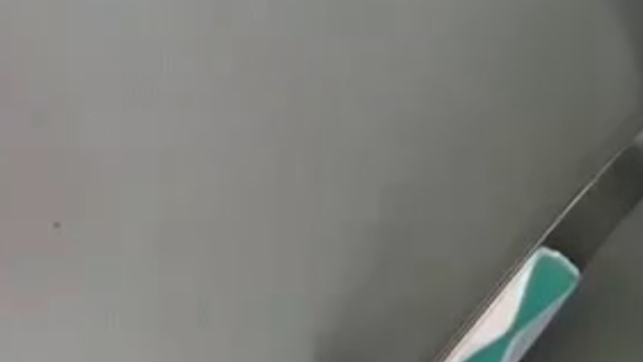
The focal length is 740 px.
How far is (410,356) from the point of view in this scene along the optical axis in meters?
0.089

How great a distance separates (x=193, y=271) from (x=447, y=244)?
0.030m

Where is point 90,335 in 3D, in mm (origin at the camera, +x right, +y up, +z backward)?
(-29, -20, -93)

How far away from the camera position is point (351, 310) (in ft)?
0.289

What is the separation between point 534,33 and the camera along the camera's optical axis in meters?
0.078

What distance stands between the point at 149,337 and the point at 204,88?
0.032 metres

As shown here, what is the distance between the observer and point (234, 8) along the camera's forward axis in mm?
81

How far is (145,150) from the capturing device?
86mm

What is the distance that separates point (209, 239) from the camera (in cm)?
8.8

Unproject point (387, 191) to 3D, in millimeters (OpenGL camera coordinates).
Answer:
(7, -1, -84)

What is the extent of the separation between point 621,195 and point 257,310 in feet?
0.144

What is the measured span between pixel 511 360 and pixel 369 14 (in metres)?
0.042

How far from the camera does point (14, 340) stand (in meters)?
0.095

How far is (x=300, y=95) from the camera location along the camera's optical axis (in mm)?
82
